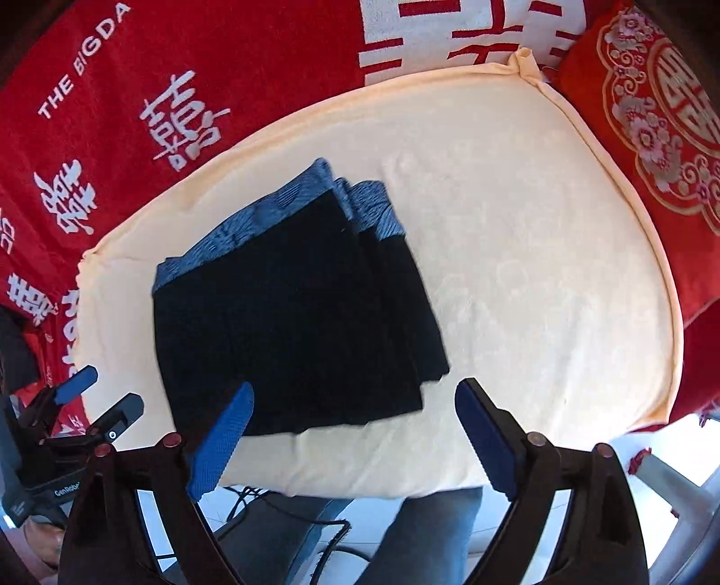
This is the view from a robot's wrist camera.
From the camera's point of view, which is nearer: the surface at x=149, y=237 or the surface at x=325, y=295?
the surface at x=325, y=295

Given 4.2 inches, is the surface at x=528, y=232 nearer the camera than that?
no

Work out how far the surface at x=149, y=237 is from the surface at x=528, y=232. No need to be exact.
22 inches

How long would a straight line from the surface at x=258, y=384 to the surface at x=209, y=250 be? No need to be exact.
5 inches

Checking: how far is the surface at x=258, y=384 from my camera right now? No need to be exact.
8 inches

How far is it from the surface at x=325, y=295 over to the surface at x=471, y=150? No need to be exact.
9 inches

